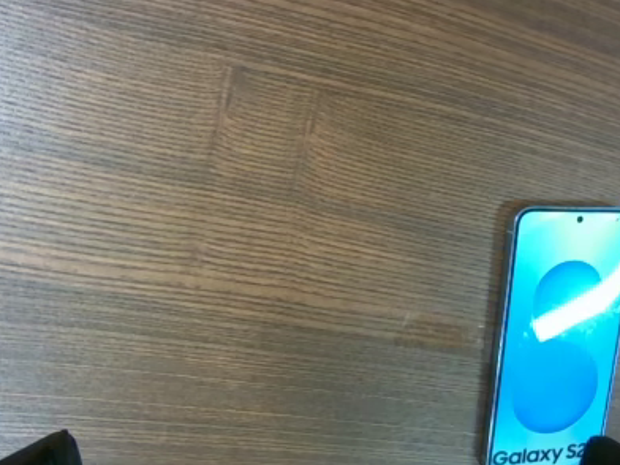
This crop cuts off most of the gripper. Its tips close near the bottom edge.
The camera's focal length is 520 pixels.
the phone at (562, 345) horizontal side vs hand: right
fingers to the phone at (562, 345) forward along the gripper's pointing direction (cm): 15
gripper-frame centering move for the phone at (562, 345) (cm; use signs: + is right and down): [12, 7]
